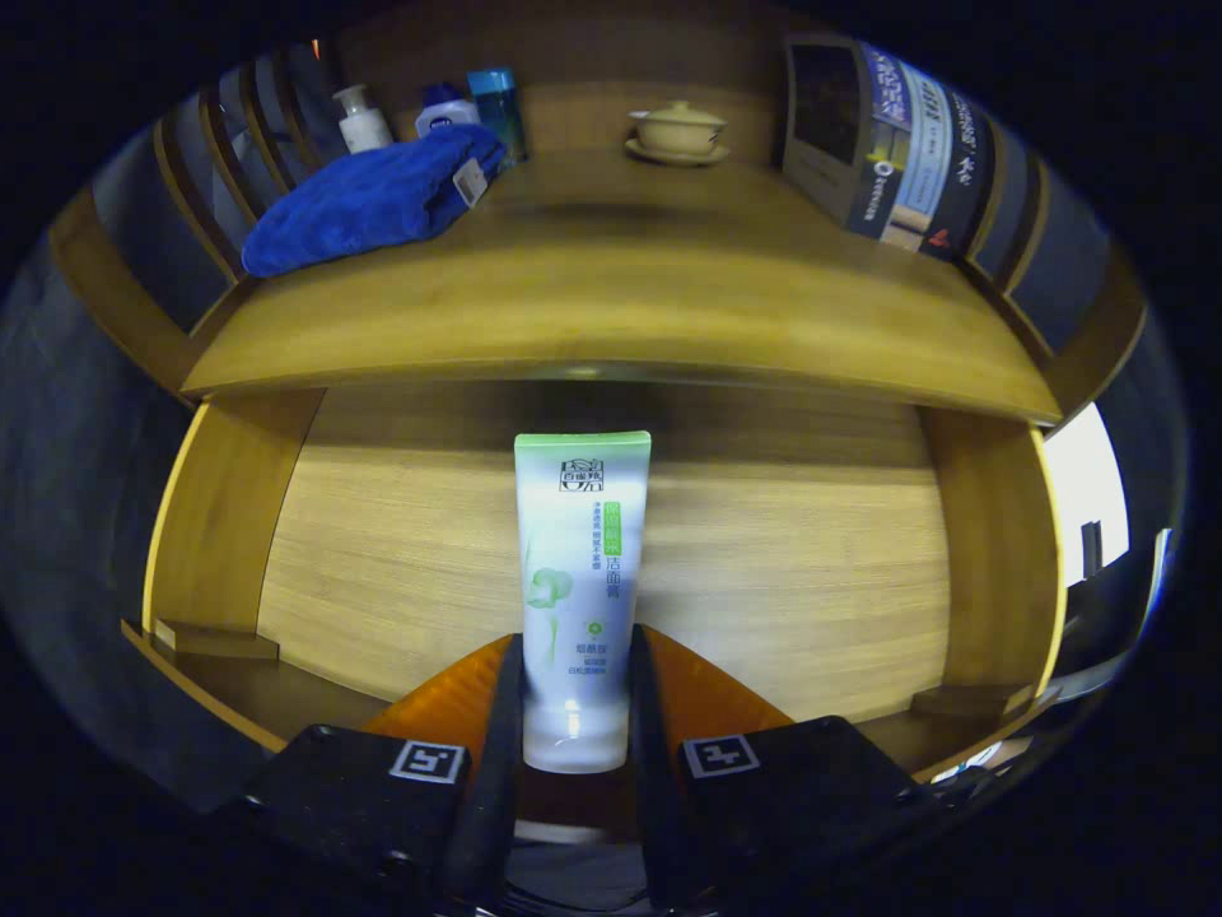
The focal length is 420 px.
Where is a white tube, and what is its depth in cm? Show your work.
Position in the image: (579, 469)
Opposite edges: (523, 604), (633, 601)
Span in the image = √((633 - 523)² + (604 - 601)²) = 110 px
Actual span ≈ 3.3 cm
Depth = focal length · actual span / span in the image = 420 · 3.3 / 110 = 12.6 cm
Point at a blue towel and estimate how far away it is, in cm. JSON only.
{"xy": [381, 201], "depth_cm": 18.7}
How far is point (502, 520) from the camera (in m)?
0.258
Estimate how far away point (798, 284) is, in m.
0.175
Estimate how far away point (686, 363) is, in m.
0.161
